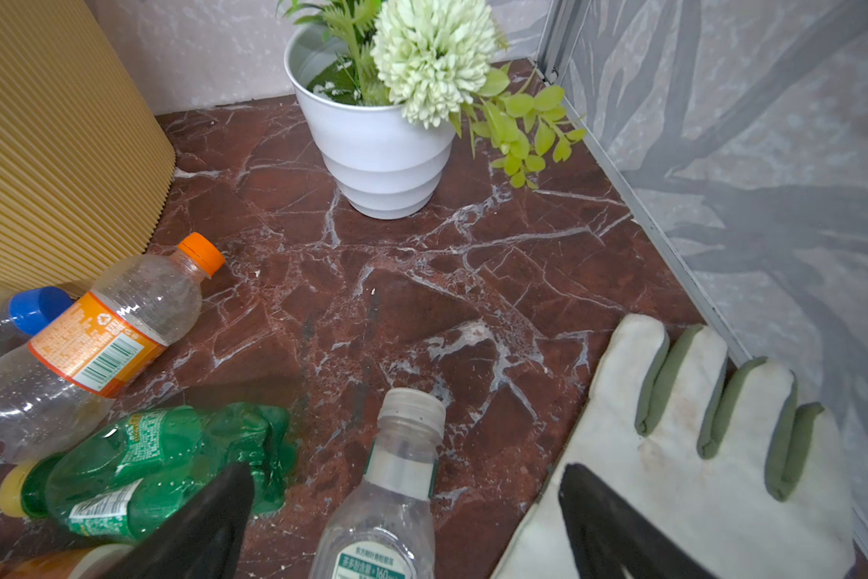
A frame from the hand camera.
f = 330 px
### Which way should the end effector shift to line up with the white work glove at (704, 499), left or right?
Going by the photo, right.

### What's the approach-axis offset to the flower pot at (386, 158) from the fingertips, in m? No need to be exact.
0.18 meters more.

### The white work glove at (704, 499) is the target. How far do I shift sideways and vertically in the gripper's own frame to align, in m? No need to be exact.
Move the gripper 0.17 meters to the right and 0.09 meters down.

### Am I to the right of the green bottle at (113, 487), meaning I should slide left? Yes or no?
yes

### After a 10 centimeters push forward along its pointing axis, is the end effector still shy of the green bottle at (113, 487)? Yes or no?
no

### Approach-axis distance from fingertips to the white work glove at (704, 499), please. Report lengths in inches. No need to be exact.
Still 2 inches.

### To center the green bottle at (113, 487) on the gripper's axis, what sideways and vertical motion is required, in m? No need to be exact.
Aligning the claw with the green bottle at (113, 487) in the tool frame takes 0.16 meters to the left and 0.08 meters down.

